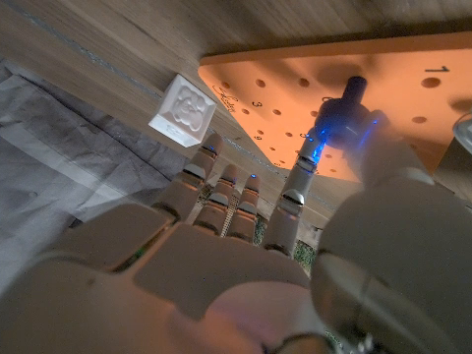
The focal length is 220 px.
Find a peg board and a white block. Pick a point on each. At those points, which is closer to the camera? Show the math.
Peg board: at (426, 73), depth ≈ 12.1 cm
White block: at (181, 119), depth ≈ 24.2 cm
Depths: 12.1 < 24.2
Closer to the camera: peg board
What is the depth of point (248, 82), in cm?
18.5
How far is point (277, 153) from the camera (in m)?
0.293
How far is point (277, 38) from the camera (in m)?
0.155
